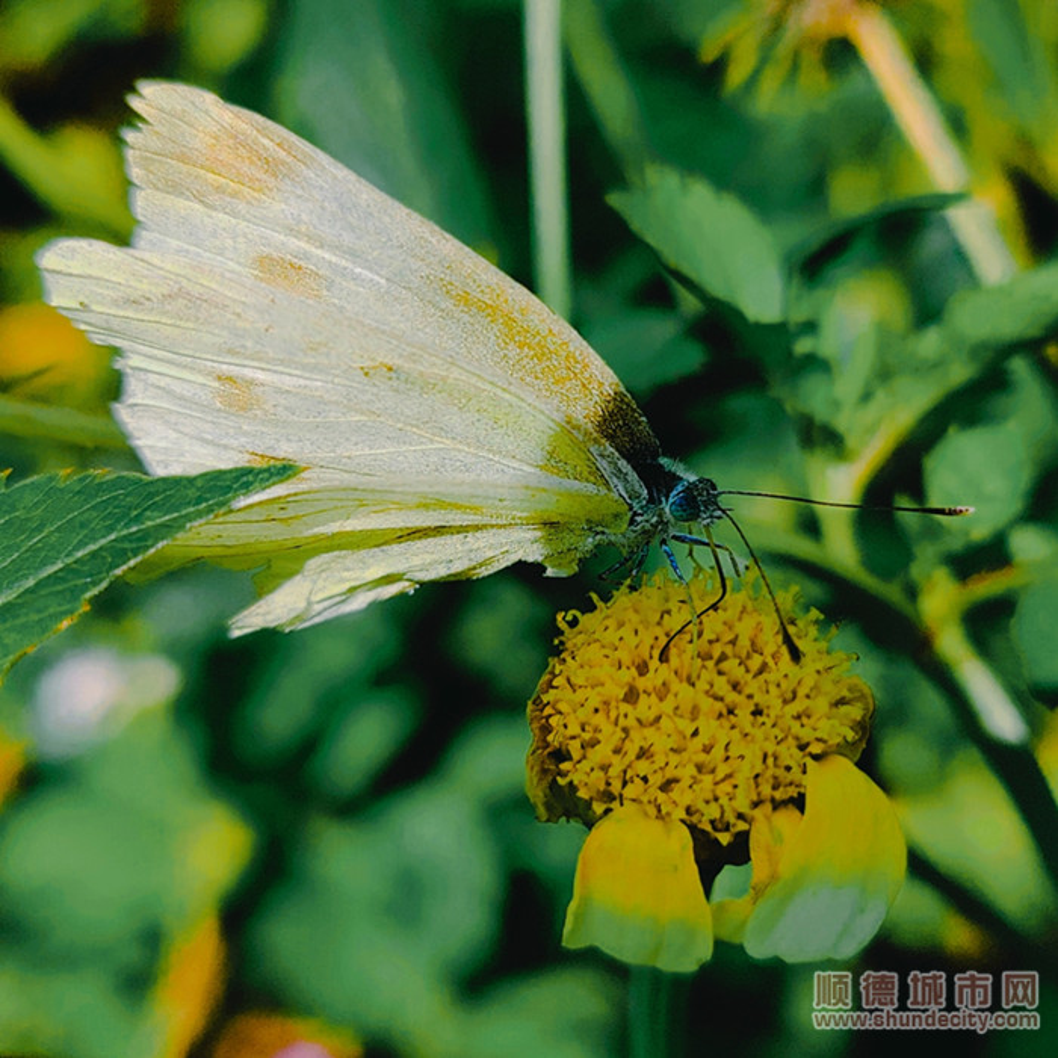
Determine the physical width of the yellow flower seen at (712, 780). 0.6 in.
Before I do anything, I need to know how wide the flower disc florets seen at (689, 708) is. 0.5 in.
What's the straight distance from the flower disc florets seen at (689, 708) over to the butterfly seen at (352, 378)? 0.9 in.
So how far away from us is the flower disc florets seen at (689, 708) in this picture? 2.7 in.
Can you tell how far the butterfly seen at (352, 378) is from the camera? 3.2 in.
